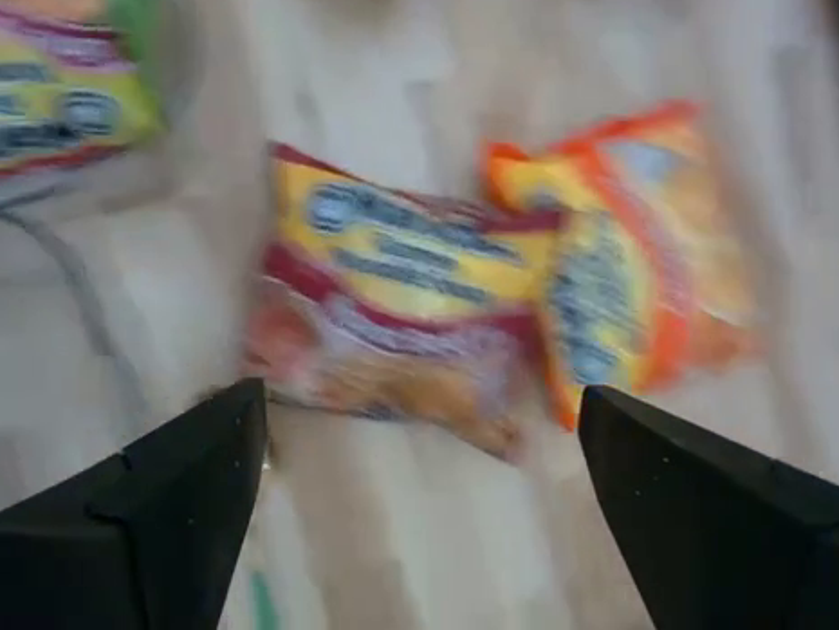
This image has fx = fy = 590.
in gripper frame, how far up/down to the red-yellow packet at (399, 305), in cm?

down by 2.7

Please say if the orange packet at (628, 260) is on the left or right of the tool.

right

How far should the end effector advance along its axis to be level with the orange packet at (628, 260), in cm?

16.9

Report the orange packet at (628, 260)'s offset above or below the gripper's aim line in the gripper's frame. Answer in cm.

down by 2.0

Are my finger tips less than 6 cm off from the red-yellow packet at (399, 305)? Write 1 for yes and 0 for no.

0

